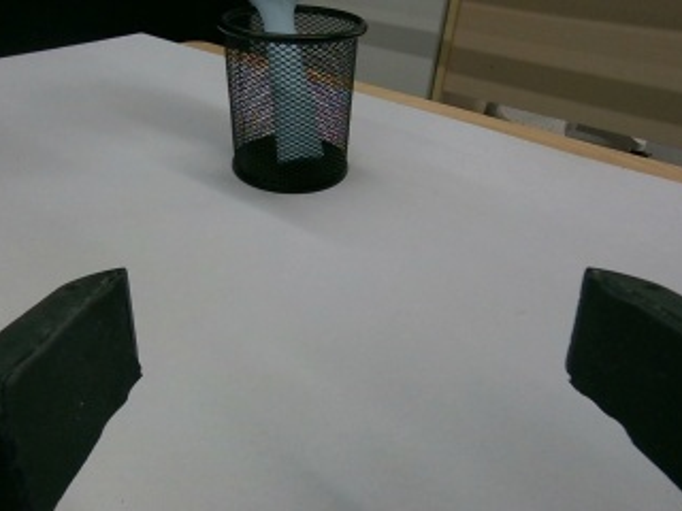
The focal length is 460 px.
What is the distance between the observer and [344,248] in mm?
262

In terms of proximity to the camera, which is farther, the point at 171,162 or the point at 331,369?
the point at 171,162

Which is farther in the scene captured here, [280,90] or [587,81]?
[587,81]

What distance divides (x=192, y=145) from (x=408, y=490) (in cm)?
29.0

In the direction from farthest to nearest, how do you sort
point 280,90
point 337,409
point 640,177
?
point 640,177, point 280,90, point 337,409

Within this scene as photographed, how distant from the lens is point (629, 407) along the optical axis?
0.084m

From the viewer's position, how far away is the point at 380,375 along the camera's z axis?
7.55 inches

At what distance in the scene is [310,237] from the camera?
0.266 metres

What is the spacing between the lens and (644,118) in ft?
4.115

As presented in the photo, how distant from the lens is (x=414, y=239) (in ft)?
0.899

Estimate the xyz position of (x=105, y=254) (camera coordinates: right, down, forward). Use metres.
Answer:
(-0.125, -0.001, 0.238)

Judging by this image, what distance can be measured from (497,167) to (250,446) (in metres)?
0.286

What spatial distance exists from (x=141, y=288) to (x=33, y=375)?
0.172 m

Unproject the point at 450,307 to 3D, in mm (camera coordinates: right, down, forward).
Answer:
(53, 25, 229)

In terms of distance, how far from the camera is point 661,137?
4.119ft

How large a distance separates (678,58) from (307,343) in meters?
1.345

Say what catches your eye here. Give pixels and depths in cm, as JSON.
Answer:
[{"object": "pale blue handle", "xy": [293, 96], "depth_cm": 26.8}]

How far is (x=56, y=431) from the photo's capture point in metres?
0.063
